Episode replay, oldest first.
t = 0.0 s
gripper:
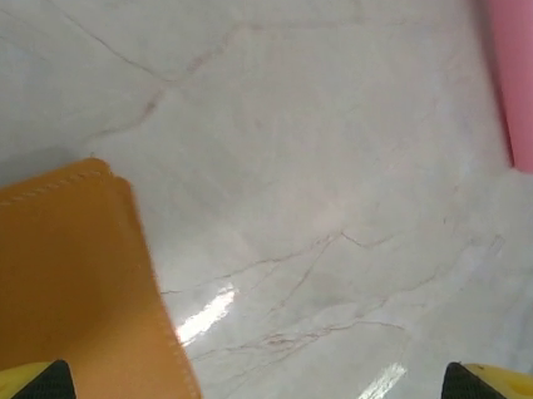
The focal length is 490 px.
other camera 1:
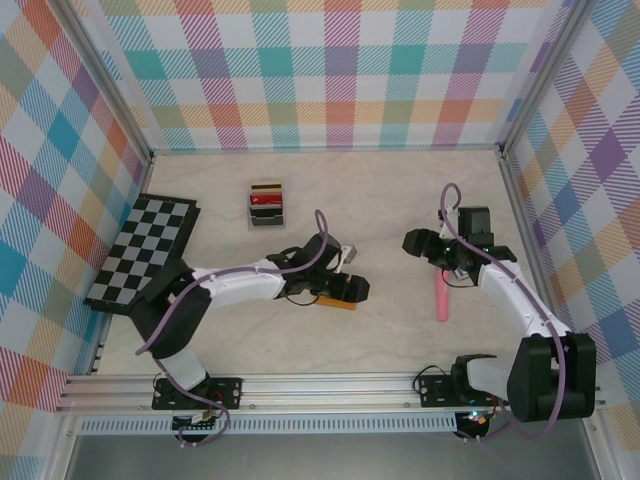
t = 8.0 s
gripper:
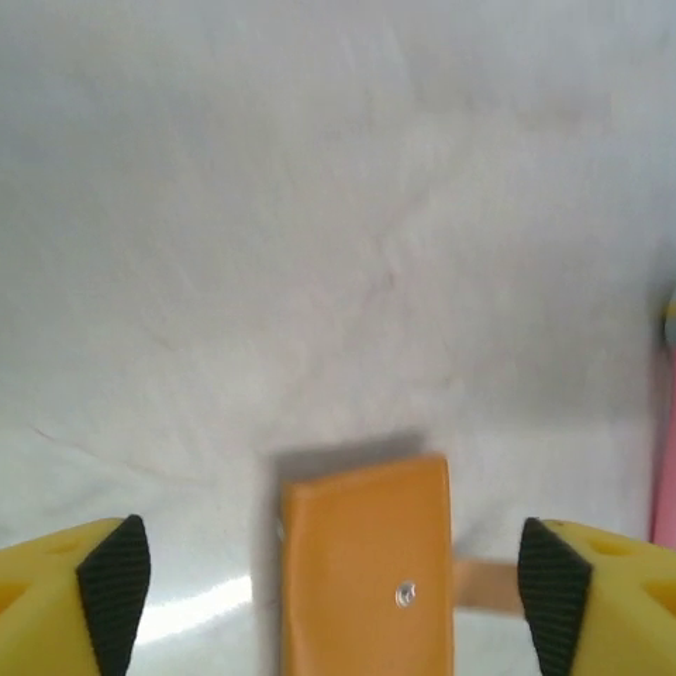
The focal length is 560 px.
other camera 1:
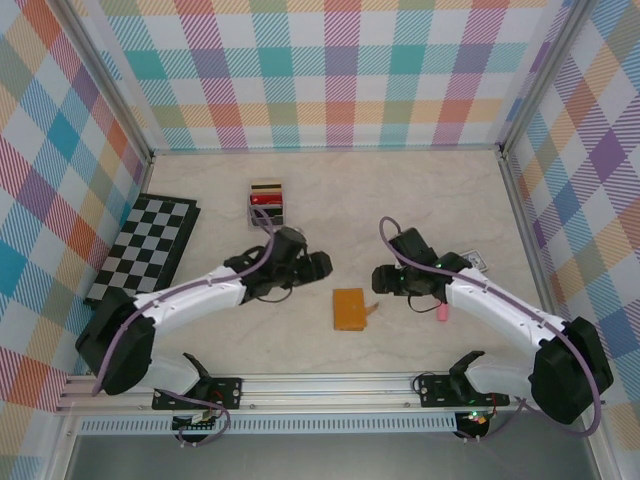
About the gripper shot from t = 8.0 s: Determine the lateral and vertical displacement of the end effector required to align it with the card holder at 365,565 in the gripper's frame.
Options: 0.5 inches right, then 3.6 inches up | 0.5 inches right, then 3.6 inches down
0.5 inches right, then 3.6 inches down
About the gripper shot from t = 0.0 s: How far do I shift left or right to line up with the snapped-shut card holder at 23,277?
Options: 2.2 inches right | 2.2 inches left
2.2 inches left
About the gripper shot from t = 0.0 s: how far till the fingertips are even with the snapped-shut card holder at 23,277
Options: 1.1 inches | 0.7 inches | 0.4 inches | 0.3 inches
1.1 inches
